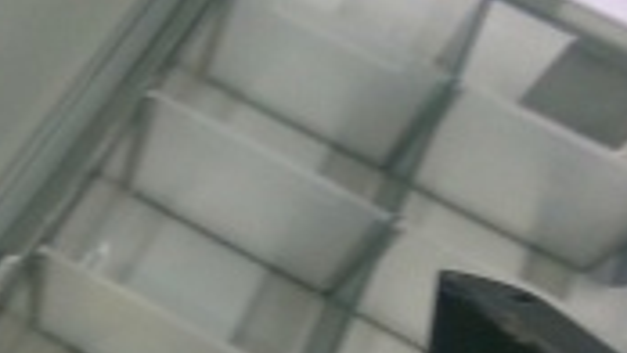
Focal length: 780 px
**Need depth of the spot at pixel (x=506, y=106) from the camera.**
21.4 centimeters from the camera.

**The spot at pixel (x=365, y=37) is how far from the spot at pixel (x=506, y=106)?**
About 3.9 centimeters apart.

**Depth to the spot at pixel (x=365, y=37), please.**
21.6 centimeters or so.

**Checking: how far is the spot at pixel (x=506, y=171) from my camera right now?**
It's 23.0 centimeters away.

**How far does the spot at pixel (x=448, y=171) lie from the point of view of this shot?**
Approximately 23.6 centimeters.

